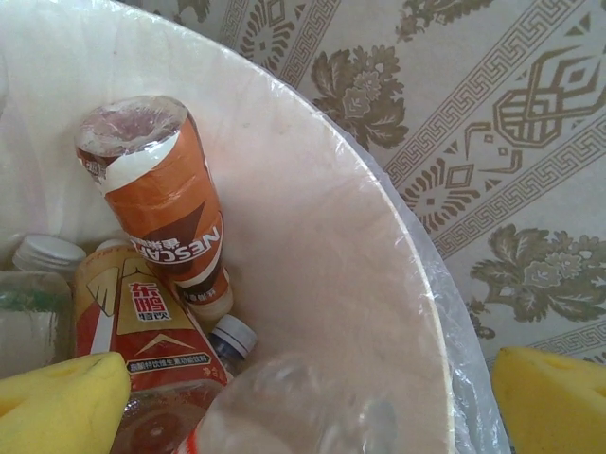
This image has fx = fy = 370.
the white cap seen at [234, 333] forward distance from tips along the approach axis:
14.0cm
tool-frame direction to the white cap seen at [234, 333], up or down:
down
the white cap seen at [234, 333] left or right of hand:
left
